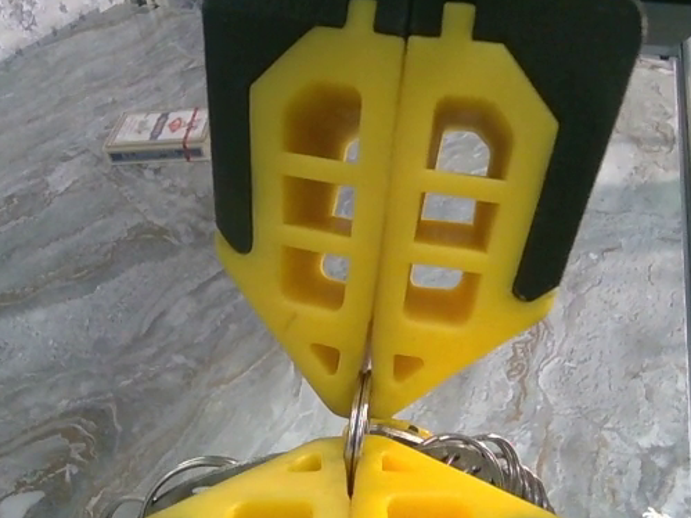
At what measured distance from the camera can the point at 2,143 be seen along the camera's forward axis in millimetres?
496

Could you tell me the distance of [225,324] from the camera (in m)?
0.328

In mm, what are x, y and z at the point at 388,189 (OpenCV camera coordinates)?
(6, -10, 76)

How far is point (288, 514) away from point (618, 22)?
0.073 metres

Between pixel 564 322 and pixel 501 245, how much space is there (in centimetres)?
26.5

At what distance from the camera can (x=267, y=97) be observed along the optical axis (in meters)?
0.073

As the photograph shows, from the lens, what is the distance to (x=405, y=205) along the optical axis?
0.076 metres

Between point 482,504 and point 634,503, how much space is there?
221mm

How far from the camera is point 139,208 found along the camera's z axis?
16.35 inches

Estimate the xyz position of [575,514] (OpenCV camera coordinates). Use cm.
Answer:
(10.2, 11.4, 23.9)

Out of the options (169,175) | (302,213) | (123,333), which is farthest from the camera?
(169,175)

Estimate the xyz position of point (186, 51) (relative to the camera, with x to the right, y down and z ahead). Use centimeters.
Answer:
(-18.2, -23.7, 62.1)

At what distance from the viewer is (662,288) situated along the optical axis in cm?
33.1

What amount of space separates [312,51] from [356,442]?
0.186ft

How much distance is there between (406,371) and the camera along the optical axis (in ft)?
0.293

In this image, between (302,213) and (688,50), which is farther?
(688,50)

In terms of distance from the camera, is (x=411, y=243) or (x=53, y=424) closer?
(x=411, y=243)

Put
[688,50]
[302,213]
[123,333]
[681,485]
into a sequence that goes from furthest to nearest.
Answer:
[688,50]
[123,333]
[681,485]
[302,213]

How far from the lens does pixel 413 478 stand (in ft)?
0.246

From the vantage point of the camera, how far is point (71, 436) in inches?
10.98

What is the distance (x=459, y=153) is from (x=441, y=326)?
0.382 m

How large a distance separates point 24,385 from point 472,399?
250 millimetres

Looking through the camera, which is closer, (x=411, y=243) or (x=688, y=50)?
(x=411, y=243)
